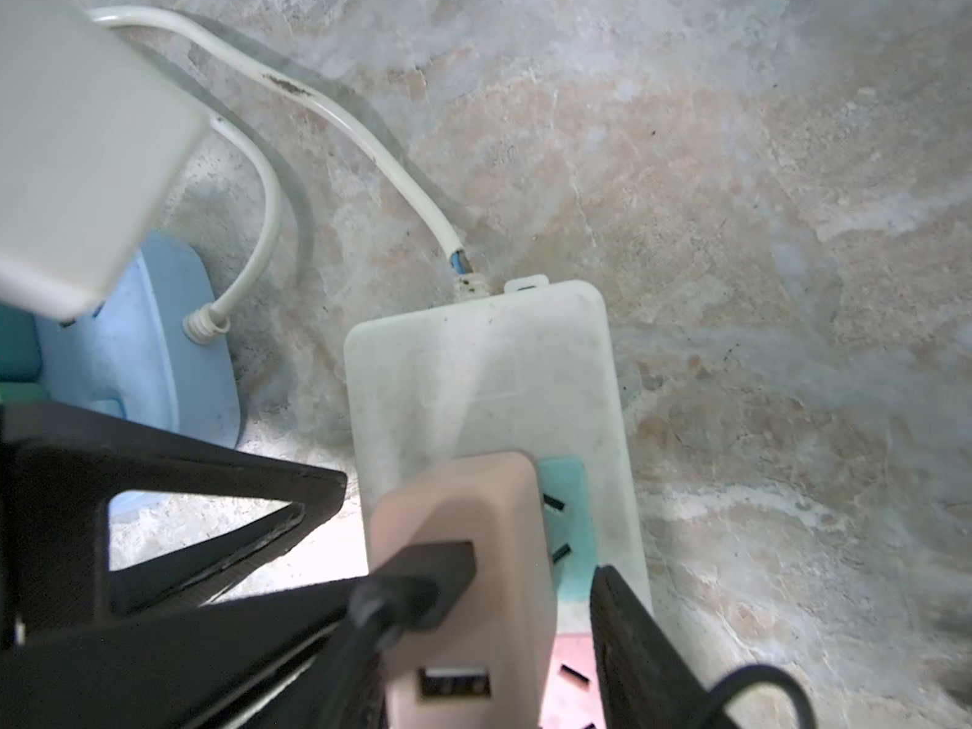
In centimeters, how far is the beige charger plug from the fingertips along x, y and z, given camera axes x right, y up, z backward? Positive values mean it lies in that axis's positive direction from the fingertips.
(-0.4, 0.2, 2.8)

